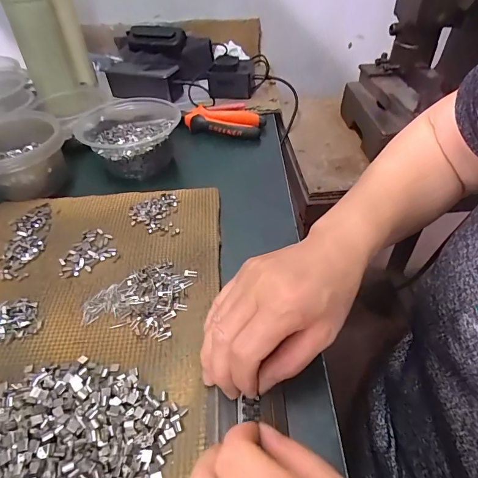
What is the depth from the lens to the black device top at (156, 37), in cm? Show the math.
Edges: (127, 38), (186, 38)
Actual size across the view ≈ 11.1 cm
Size in the image = 186 - 127 = 59 px
Focal length ≈ 350 px
Distance = focal length × actual size / size in the image = 350 × 11.1 / 59 = 65.8 cm
